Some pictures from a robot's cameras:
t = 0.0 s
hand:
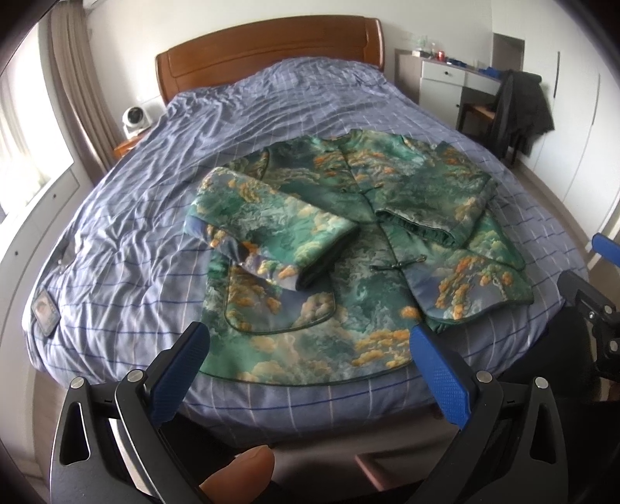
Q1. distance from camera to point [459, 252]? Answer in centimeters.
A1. The depth of point [459, 252] is 27.5 cm.

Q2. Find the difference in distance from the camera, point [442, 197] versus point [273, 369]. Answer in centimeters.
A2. Compared with point [273, 369], point [442, 197] is farther from the lens by 12.4 cm.

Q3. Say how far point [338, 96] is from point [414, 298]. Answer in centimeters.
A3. Straight-line distance, point [338, 96] to point [414, 298]: 115.6 cm.

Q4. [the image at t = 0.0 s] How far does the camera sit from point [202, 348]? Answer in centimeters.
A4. The camera depth at point [202, 348] is 9.8 cm.

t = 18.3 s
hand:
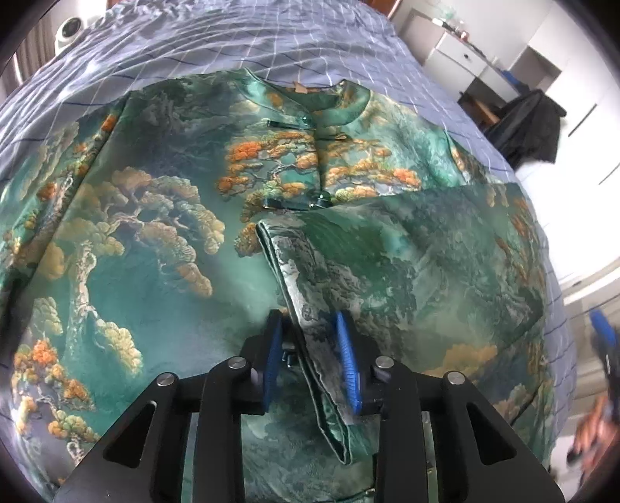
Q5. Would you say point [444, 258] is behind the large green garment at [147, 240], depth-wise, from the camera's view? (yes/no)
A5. yes

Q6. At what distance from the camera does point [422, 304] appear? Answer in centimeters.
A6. Point [422, 304] lies at roughly 12.8 cm from the camera.

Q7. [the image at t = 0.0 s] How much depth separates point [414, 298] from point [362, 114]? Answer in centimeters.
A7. Taking point [414, 298] as the reference, point [362, 114] is farther away by 51.9 cm.

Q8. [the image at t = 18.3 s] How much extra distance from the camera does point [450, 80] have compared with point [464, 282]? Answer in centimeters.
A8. The offset in depth of point [450, 80] relative to point [464, 282] is 86.5 cm.

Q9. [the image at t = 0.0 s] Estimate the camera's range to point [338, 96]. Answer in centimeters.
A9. Looking through the camera, point [338, 96] is about 102.6 cm away.

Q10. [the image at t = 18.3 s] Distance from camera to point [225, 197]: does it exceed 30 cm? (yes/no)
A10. no

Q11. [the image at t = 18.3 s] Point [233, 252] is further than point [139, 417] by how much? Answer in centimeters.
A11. Relative to the camera, point [233, 252] is deeper than point [139, 417] by 9.0 cm.

